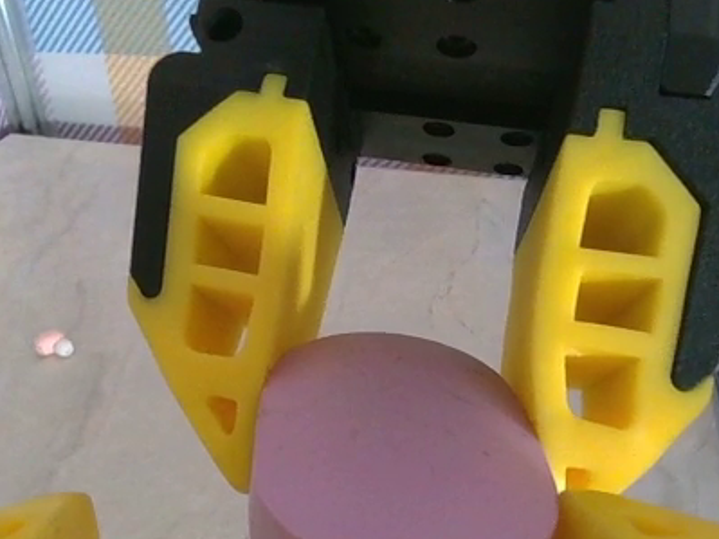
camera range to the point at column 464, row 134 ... 5.7 in
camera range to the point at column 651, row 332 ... 3.9 in
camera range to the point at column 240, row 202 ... 4.2 in
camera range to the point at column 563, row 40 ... 4.5 in
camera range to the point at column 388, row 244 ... 23.4 in
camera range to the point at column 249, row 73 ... 4.1 in
